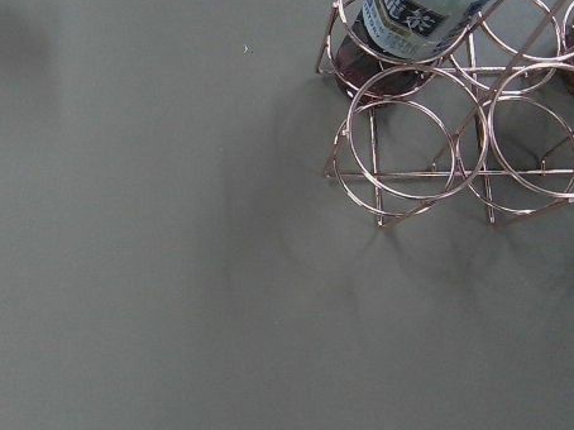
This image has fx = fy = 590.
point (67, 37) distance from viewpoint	48.0 centimetres
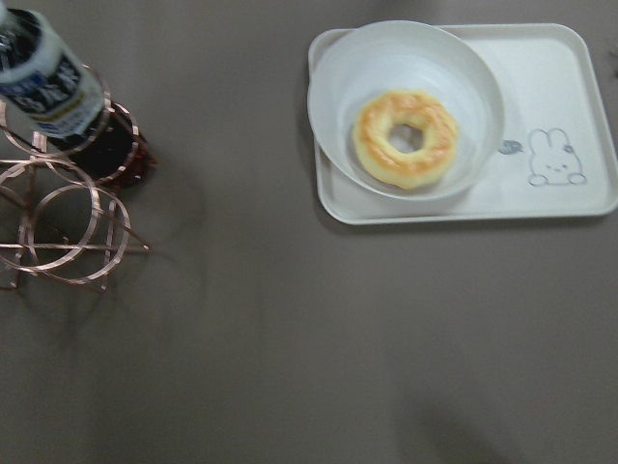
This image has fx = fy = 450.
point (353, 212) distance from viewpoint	44.9 centimetres
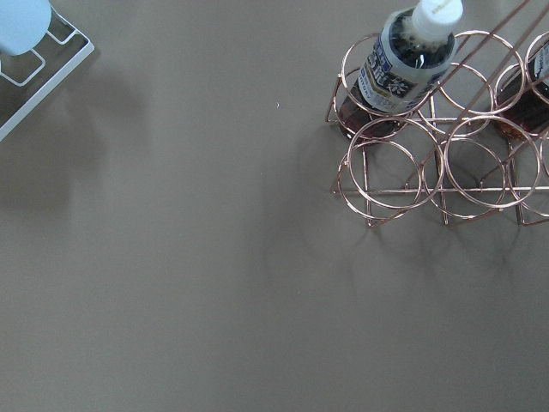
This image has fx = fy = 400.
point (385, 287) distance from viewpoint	44.5 centimetres
